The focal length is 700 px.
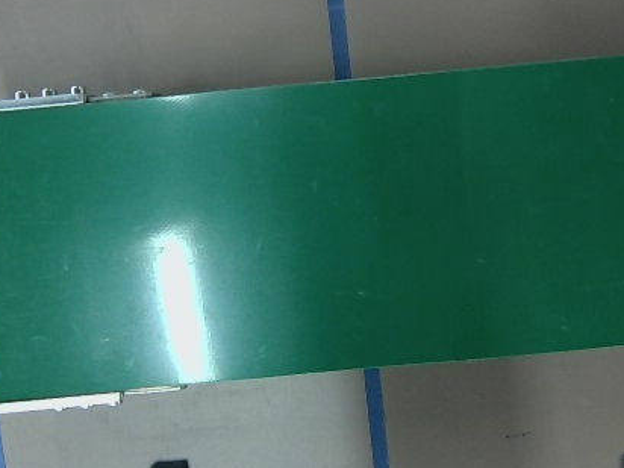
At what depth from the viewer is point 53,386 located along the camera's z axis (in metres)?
0.38

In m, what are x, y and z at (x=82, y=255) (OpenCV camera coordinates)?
(-0.119, 0.011, 0.372)

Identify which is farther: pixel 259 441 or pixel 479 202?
pixel 259 441

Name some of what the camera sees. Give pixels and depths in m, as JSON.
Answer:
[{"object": "belt", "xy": [385, 250], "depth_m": 0.366}]

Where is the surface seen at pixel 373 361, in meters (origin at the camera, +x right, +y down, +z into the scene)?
(0.033, 0.067, 0.371)

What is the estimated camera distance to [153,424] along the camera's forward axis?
0.45 metres

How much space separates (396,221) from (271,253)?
0.07 meters

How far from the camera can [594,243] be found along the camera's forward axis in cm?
36.1

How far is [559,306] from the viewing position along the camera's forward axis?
0.36 meters

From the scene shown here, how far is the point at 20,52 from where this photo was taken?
0.43m

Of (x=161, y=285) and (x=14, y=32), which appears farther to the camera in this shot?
(x=14, y=32)

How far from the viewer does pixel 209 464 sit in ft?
1.49

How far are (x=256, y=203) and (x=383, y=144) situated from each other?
73 millimetres

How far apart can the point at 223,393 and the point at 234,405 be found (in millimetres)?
10

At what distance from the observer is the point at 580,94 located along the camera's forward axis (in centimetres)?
35.2

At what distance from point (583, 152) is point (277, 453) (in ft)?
0.86

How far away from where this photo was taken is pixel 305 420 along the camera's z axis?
0.45m

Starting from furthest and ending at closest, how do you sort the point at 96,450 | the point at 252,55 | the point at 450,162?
the point at 96,450 → the point at 252,55 → the point at 450,162
